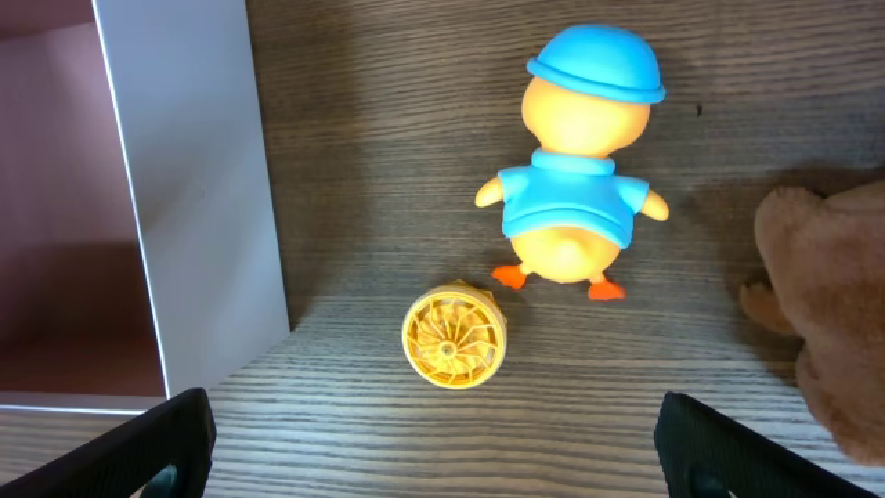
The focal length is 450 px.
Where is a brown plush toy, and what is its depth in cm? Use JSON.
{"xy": [819, 234], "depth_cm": 15.6}
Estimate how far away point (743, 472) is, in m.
0.07
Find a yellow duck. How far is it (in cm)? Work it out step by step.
Position in the image: (573, 205)
Edge pixels: (543, 277), (638, 38)
Apparent size = sqrt((638 - 543)^2 + (277 - 38)^2) = 257 px
Actual size: about 9.8 cm
Depth = focal length * actual size / apparent size = 450 * 9.8 / 257 = 17.2 cm
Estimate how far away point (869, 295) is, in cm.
14.4
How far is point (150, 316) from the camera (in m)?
0.28
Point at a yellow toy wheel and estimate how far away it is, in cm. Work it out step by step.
Position in the image: (457, 324)
Edge pixels: (454, 284), (454, 388)
Apparent size = 388 - 284 = 104 px
Actual size: about 5.2 cm
Depth = focal length * actual size / apparent size = 450 * 5.2 / 104 = 22.5 cm
